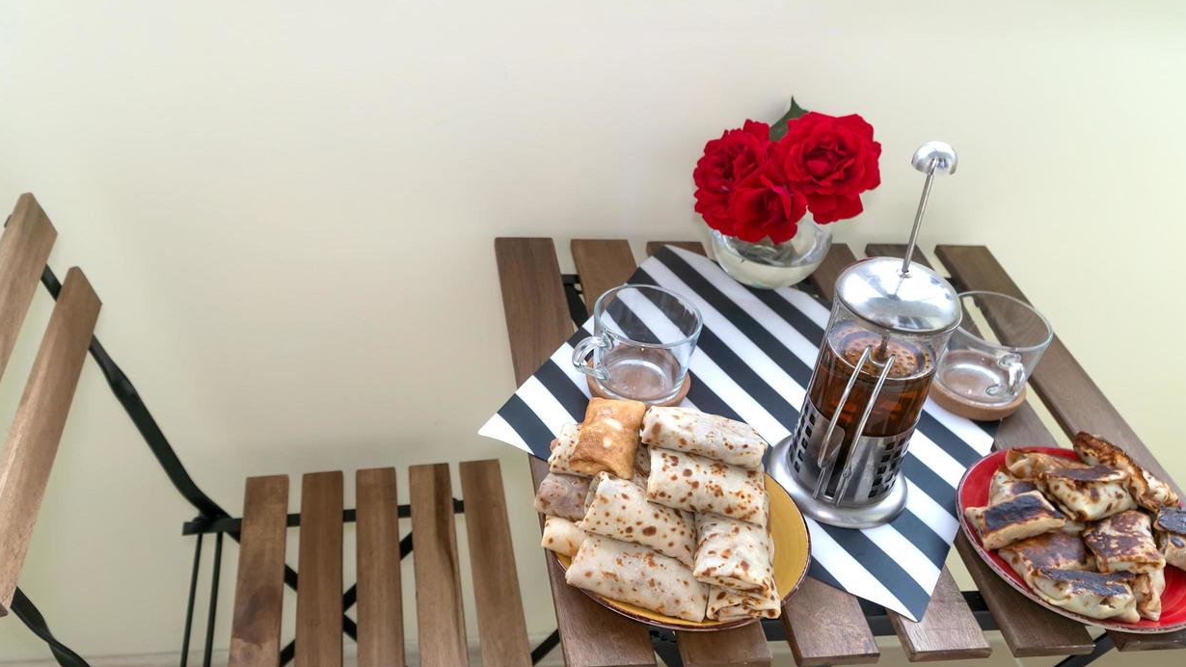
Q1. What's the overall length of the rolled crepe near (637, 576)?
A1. Estimated 3.6in.

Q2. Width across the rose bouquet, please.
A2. I'd put it at 5.8in.

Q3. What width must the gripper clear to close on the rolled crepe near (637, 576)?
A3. Looks like 1.5in.

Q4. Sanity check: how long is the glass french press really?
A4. 10.7in end to end.

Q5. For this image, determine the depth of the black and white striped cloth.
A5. 40.8in or so.

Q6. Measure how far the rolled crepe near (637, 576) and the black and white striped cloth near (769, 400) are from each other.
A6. Around 9.9in, point to point.

